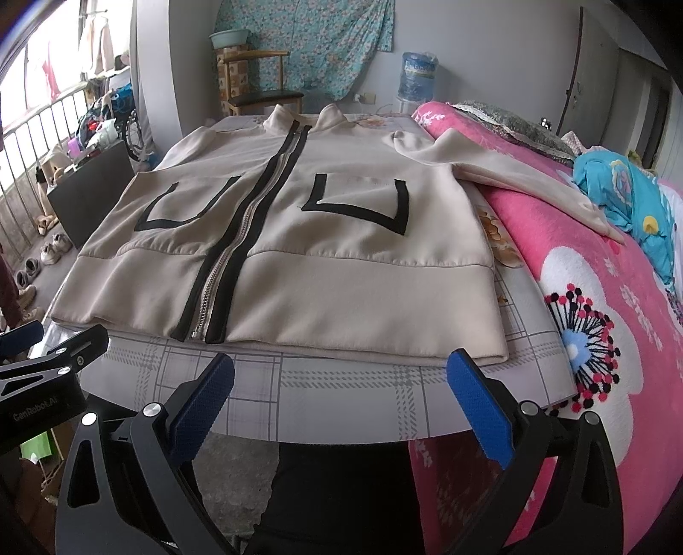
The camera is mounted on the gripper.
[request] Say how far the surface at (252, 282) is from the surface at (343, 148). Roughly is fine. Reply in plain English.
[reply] The distance from the surface at (252, 282) to the surface at (343, 148) is 13 inches.
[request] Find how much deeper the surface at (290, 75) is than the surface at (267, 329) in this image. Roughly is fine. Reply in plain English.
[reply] Taking the surface at (267, 329) as the reference, the surface at (290, 75) is farther away by 53 inches.
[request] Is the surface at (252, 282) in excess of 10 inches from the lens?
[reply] no
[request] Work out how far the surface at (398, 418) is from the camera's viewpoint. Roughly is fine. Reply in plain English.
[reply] The distance between the lens and the surface at (398, 418) is 6 inches.
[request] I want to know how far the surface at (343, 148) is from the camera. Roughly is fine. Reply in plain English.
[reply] The estimated depth of the surface at (343, 148) from the camera is 16 inches.
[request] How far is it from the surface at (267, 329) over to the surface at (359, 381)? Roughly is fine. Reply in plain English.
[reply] The vector from the surface at (267, 329) to the surface at (359, 381) has a length of 3 inches.
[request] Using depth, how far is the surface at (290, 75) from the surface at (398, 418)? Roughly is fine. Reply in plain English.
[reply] Measured point to point, the surface at (290, 75) and the surface at (398, 418) are 87 inches apart.
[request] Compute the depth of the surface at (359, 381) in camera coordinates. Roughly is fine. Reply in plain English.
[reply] The surface at (359, 381) has a depth from the camera of 7 inches.
